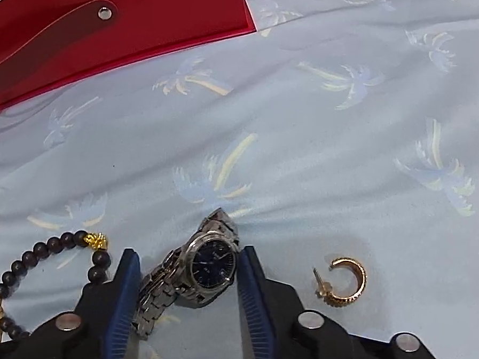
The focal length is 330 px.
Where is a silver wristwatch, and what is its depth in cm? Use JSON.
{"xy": [195, 272], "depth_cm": 11.6}
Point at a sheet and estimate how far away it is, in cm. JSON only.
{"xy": [415, 113], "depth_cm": 14.3}
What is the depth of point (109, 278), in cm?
13.9
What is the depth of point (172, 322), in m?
0.120
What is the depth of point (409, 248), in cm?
10.8
